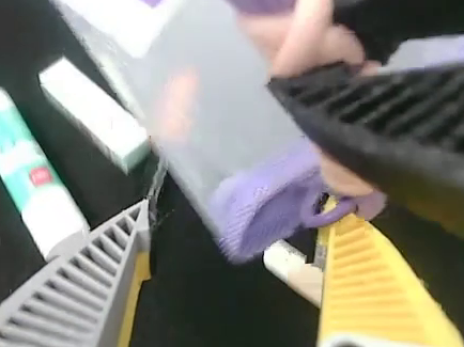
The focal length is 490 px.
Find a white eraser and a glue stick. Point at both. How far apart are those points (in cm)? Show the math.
White eraser: at (97, 114), depth ≈ 21.9 cm
Glue stick: at (22, 173), depth ≈ 20.0 cm
Difference across the image ≈ 3.6 cm
Depth difference = 21.9 − 20.0 = 1.9 cm
Total distance = √(difference across the image² + depth difference²) = √(3.6² + 1.9²) = 4.1 cm
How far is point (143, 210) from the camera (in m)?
0.13
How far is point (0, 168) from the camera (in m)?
0.20
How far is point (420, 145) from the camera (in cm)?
6.9
